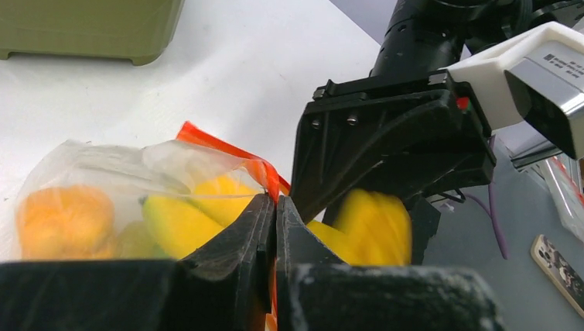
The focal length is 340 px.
Looking at the point at (220, 112) and the point at (15, 258), the one further back is the point at (220, 112).
The z-distance from the camera to the point at (4, 18) is 31 centimeters.
Of the two, the point at (367, 99) and the point at (369, 2), the one nearest the camera is the point at (367, 99).
The distance between the lens and the point at (406, 100) is 18 centimeters.
